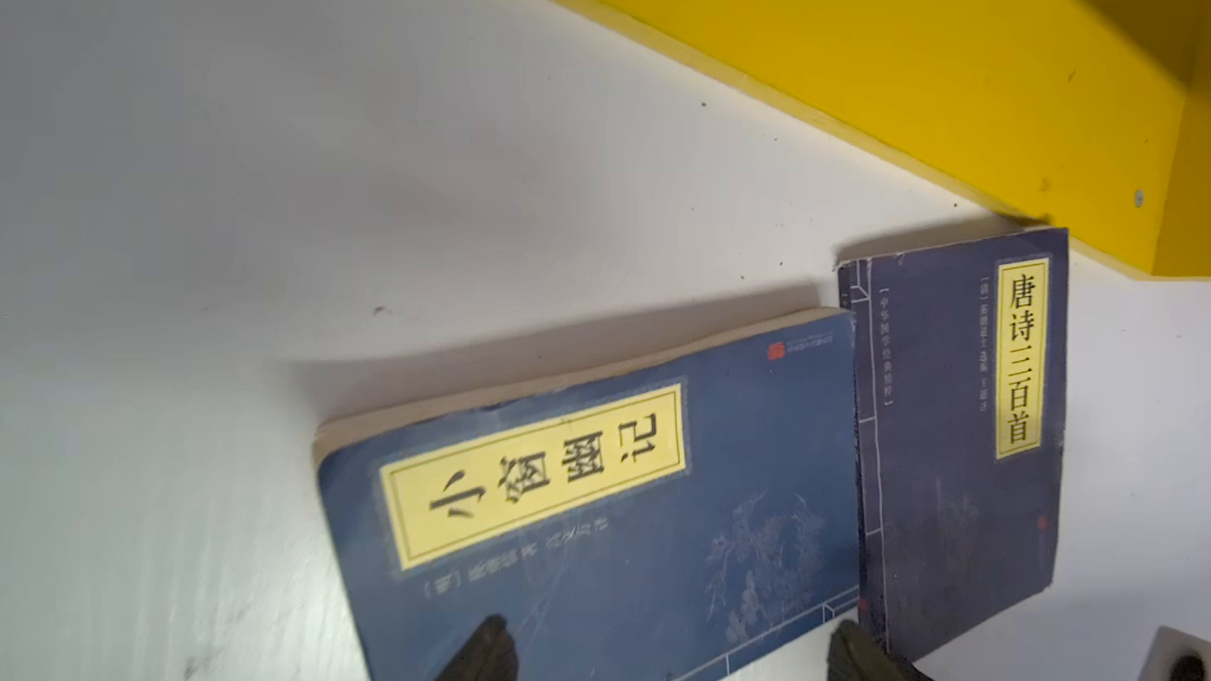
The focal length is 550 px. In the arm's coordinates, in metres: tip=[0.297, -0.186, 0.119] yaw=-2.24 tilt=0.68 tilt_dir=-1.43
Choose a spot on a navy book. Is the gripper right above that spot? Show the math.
Navy book: pixel (620, 504)
Spot straight below the gripper: (539, 505)
Offset right in the image ≈ 0.029 m
Offset up in the image ≈ -0.004 m
Image right, in the arm's axes = (cos(yaw), sin(yaw)) = (cos(-2.24), sin(-2.24)) = (-0.620, -0.784)
Image up, in the arm's axes = (-sin(yaw), cos(yaw)) = (0.784, -0.620)
Move = offset right × image right + offset up × image up = 0.029 × (-0.620, -0.784) + (-0.004) × (0.784, -0.620) = (-0.021, -0.020) m
Target = tip + move = (0.297, -0.186) + (-0.021, -0.020) = (0.276, -0.206) m
Length of the move = √((-0.021)² + (-0.020)²) = 0.029 m
Lined up (within 0.02 m)? 0.029 ≥ 0.02, so no
